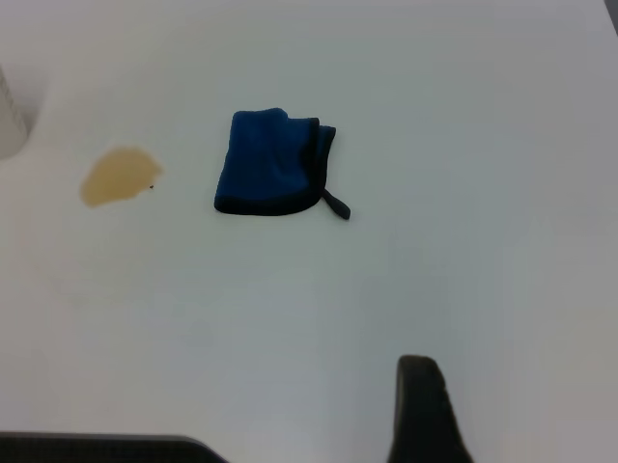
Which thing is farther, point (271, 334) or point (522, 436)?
point (271, 334)

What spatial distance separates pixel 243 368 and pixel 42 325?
0.184 metres

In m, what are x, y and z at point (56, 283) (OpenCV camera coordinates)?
(-0.225, 0.043, 0.538)

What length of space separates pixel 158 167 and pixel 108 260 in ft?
0.374

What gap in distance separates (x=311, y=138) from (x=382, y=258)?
15.2 cm

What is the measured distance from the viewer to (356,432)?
17.97 inches

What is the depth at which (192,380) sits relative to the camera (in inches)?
19.07

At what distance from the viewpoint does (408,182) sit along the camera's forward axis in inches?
22.84

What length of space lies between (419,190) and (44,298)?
14.25 inches

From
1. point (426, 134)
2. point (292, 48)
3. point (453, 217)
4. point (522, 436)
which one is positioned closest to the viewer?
point (522, 436)

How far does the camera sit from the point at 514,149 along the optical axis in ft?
1.956

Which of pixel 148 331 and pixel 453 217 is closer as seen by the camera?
pixel 148 331

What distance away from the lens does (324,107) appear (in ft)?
2.093

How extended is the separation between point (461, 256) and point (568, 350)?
117 millimetres

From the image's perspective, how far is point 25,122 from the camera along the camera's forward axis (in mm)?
644

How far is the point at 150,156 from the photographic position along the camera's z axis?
0.612 m

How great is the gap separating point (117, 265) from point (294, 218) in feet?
0.560

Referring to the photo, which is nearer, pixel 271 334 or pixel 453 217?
pixel 271 334

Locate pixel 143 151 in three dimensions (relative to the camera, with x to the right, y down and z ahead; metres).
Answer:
(-0.167, -0.089, 0.616)

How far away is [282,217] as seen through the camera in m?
0.565

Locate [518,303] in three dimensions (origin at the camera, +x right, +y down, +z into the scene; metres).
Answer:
(0.184, 0.058, 0.508)

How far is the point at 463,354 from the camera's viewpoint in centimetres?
48.6

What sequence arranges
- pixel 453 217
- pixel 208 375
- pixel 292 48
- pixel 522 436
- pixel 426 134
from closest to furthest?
1. pixel 522 436
2. pixel 208 375
3. pixel 453 217
4. pixel 426 134
5. pixel 292 48
